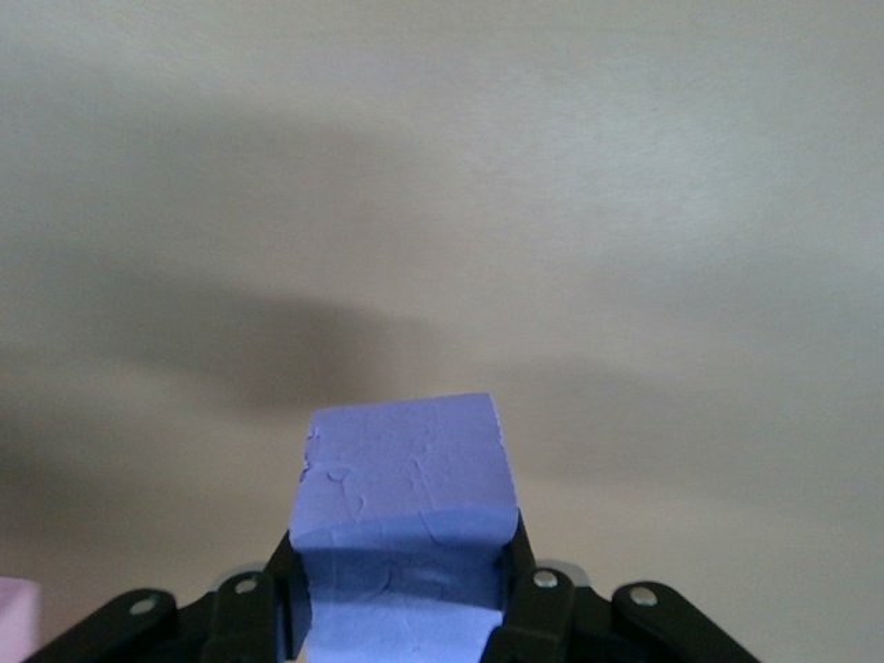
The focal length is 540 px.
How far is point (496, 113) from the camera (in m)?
0.255
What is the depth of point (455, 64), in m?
0.247
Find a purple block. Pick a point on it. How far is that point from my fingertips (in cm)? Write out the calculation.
Where the fingertips would meet: at (410, 528), depth ≈ 16.4 cm
Purple block: at (406, 514), depth ≈ 12.7 cm
Ahead = object depth - fingertip depth = 12.7 - 16.4 = -3.7 cm
Right of the fingertips ≈ 0.2 cm
Down from the fingertips ≈ -1.7 cm
Straight-line distance = sqrt(ahead^2 + right^2 + down^2) = sqrt((-3.7)^2 + 0.2^2 + (-1.7)^2) = 4.1 cm
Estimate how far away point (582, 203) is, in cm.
27.0
